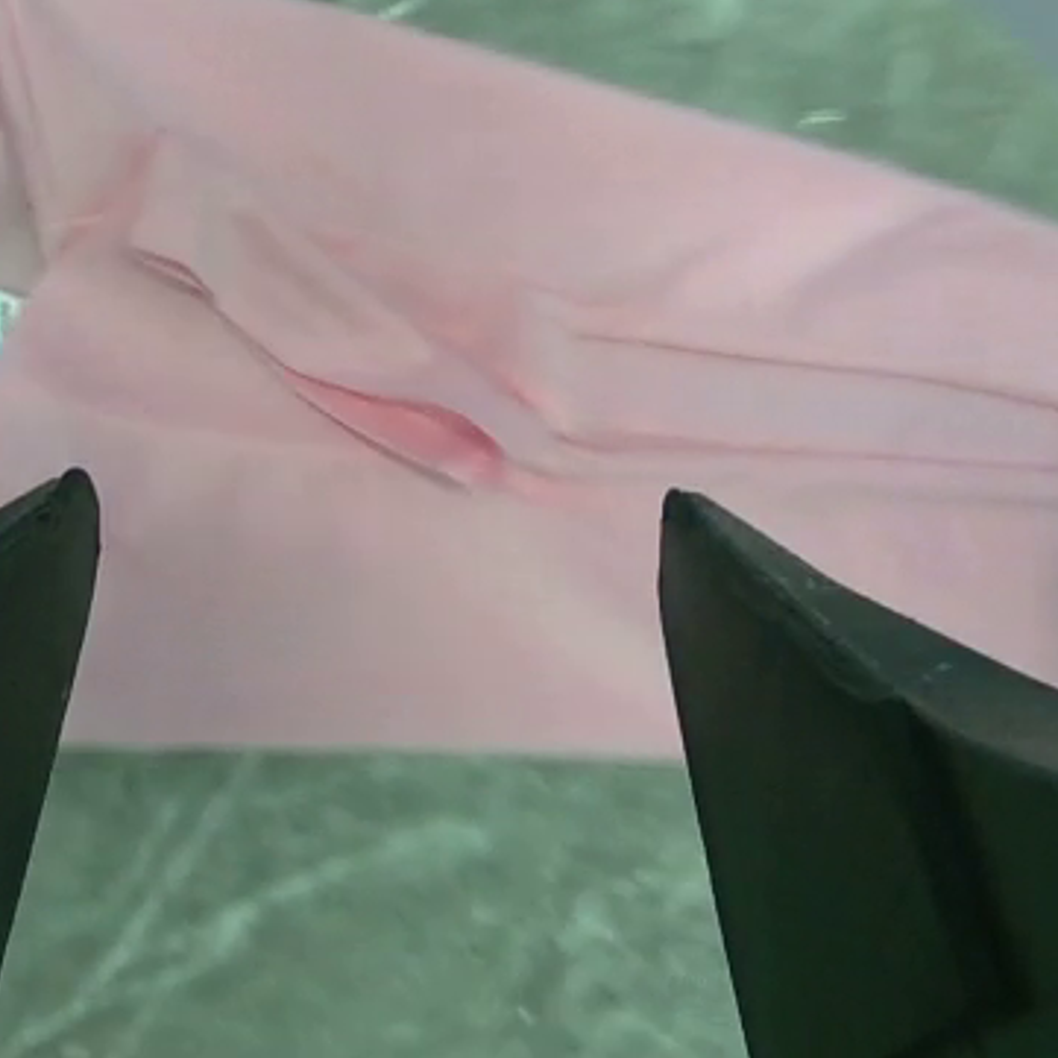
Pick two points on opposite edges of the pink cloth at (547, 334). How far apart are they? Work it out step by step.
Actual span ≈ 23.9 cm
Edges: (430, 749), (616, 92)
Apparent span = √((616 - 430)² + (749 - 92)²) = 683 px
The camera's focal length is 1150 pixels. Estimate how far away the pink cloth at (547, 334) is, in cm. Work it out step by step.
Distance from the camera = focal length · actual span / apparent span = 1150 · 23.9 / 683 = 40.2 cm
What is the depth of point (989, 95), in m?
0.506
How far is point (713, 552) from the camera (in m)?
0.123
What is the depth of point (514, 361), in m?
0.396
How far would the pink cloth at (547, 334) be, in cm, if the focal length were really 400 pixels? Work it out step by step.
Distance from the camera = focal length · actual span / apparent span = 400 · 23.9 / 683 = 14.0 cm
